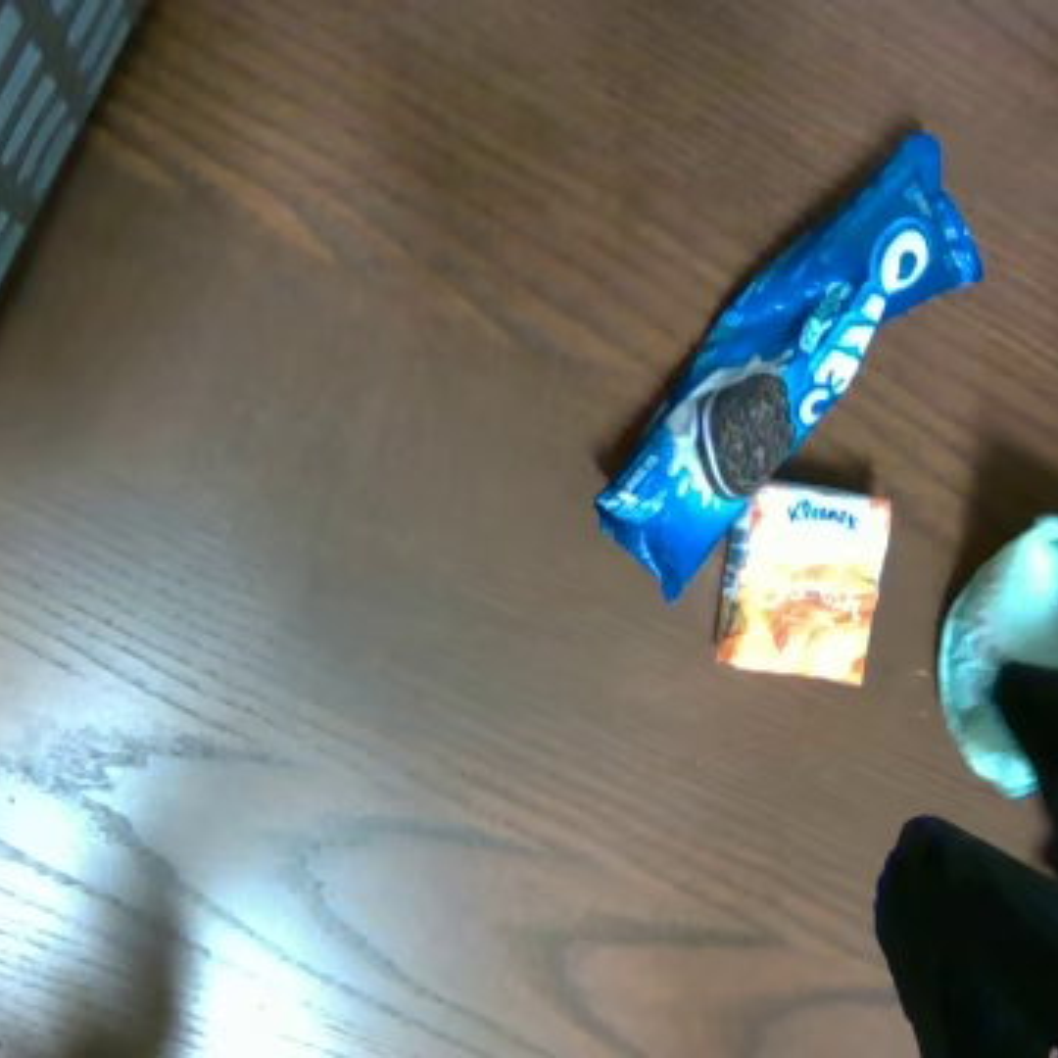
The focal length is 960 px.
**If a crop mistakenly cut the packet at column 809, row 542 out of the photo, which half was kept, left or right?**
Left

**A caption banner slides in from one edge of the photo. From which edge, top or bottom, must it come to cover the Oreo pack before the packet at column 809, row 542?**
Top

